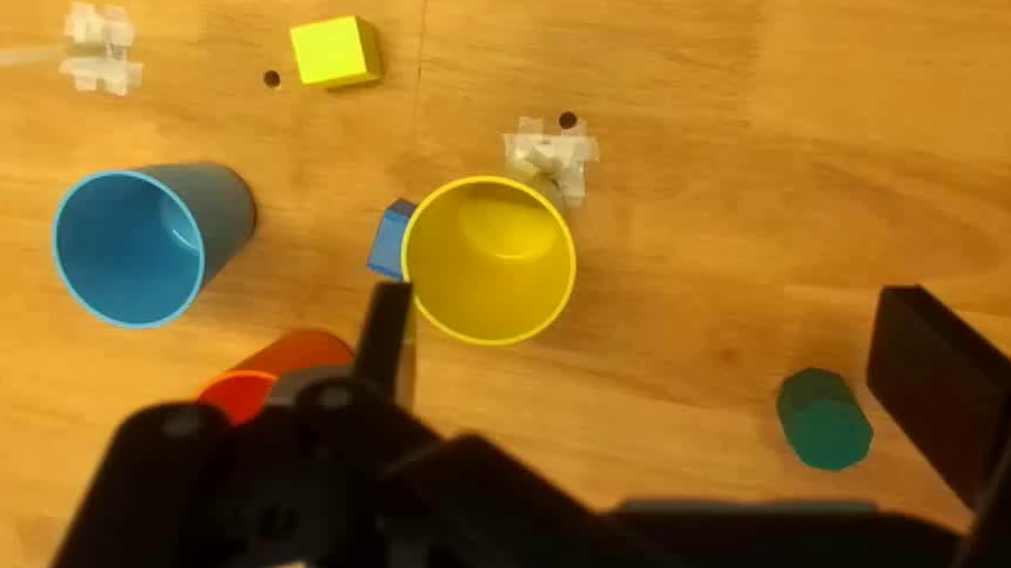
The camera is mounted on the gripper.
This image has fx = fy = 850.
Question: Let me check the distance from the yellow block at pixel (333, 52) to the tabletop at pixel (955, 23). (in cm)
Answer: About 29.3 cm.

Question: Give me the width of the yellow block at pixel (333, 52), please. (in cm)
Answer: About 4.3 cm.

Question: Say the depth of the yellow block at pixel (333, 52). (in cm)
Answer: About 41.9 cm.

Question: How far back from the lens is the tabletop at pixel (955, 23)? (in cm)
Answer: About 39.5 cm.

